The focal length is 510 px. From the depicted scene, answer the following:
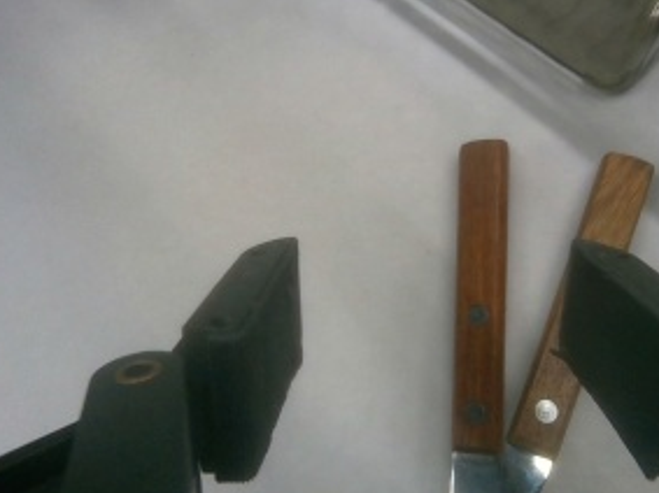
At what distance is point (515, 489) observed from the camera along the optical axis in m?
0.13

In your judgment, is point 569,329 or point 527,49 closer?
point 569,329

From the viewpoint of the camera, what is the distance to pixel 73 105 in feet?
0.71

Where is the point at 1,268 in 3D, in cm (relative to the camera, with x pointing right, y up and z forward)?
(-11.6, -0.8, 19.3)

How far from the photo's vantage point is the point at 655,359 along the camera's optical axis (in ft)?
0.22

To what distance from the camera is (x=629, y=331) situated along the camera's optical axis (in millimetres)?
73

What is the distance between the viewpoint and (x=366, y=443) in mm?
146

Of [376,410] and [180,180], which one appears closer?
[376,410]

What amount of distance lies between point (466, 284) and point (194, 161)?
112 mm

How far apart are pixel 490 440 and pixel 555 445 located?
1.7 centimetres

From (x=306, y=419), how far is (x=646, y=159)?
0.14m

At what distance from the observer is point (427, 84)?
18.9 cm

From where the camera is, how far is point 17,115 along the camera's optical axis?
0.723 feet

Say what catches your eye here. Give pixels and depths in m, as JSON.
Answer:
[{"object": "lighter handle", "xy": [601, 226], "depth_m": 0.145}, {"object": "darker handle", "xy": [480, 298], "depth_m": 0.143}]

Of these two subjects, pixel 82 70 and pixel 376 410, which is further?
pixel 82 70

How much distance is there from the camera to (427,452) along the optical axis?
5.59 inches

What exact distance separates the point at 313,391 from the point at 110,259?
3.43 inches

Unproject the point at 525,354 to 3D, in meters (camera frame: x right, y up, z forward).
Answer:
(0.058, -0.032, 0.146)
